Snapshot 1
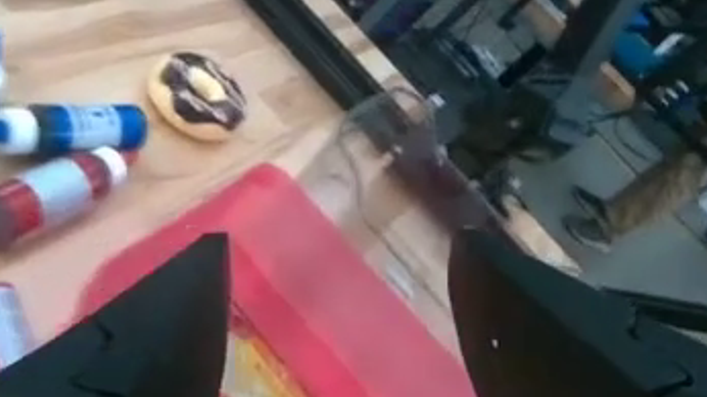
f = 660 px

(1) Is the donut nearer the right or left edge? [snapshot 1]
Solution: left
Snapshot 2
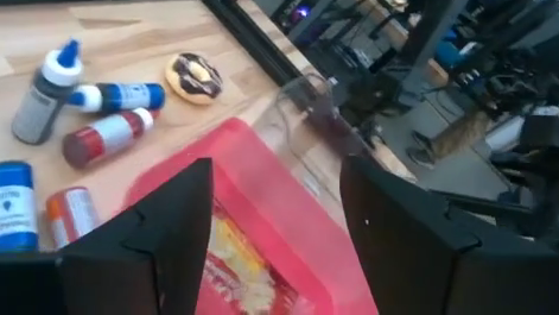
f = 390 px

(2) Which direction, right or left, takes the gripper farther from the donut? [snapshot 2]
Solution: right
